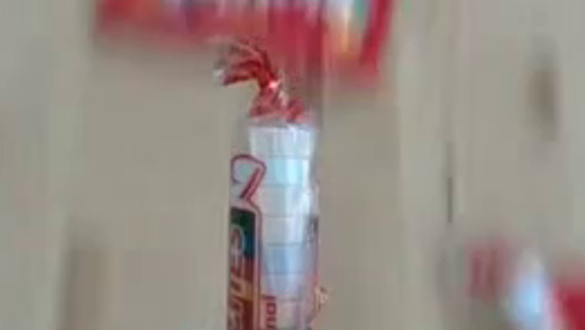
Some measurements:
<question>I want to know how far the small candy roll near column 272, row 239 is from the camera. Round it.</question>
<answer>0.10 m</answer>
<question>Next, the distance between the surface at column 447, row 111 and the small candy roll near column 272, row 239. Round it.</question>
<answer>0.12 m</answer>
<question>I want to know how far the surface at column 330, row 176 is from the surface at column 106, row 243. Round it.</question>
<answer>0.06 m</answer>
